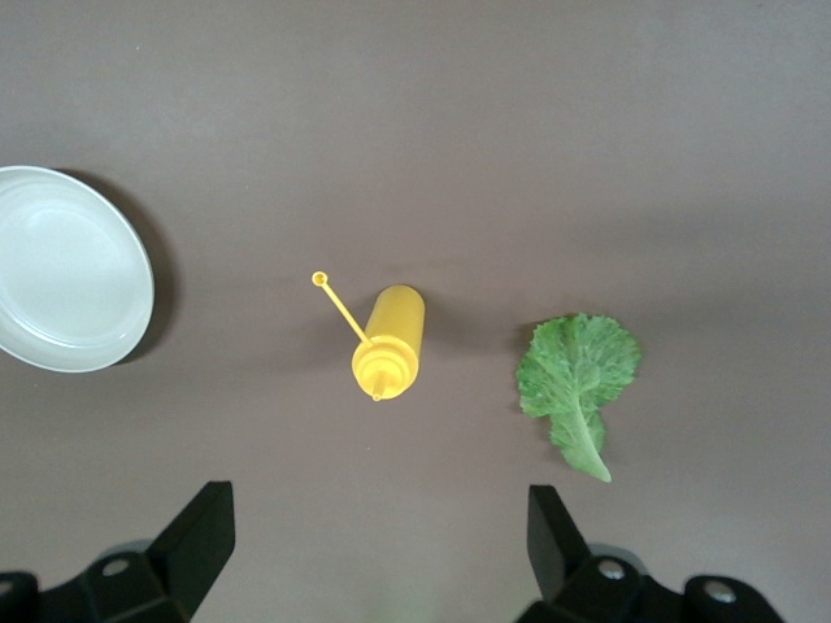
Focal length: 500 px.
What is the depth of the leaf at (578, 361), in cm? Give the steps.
Physical span ≈ 13.4 cm
Edge pixels: (558, 445), (590, 316)
Span in pixels = sqrt((590 - 558)^2 + (445 - 316)^2) = 133 px
Depth = focal length * physical span / span in pixels = 500 * 13.4 / 133 = 50.4 cm
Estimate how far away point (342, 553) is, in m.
0.59
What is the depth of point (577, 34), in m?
0.40
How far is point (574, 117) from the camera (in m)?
0.42
